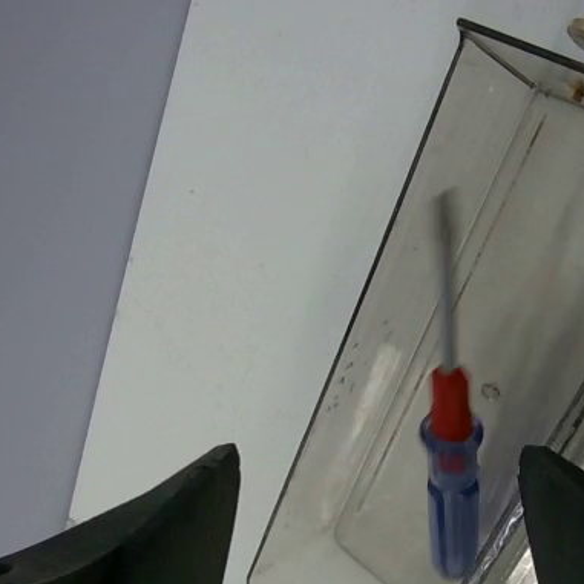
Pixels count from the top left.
Operator: how much further forward from the fingertips to the blue-and-red-handled screwdriver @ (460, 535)
Robot: 2.3 centimeters.
Operator: Exercise: find the lateral displacement from the fingertips to the blue-and-red-handled screwdriver.
Robot: 3.1 centimeters to the right.
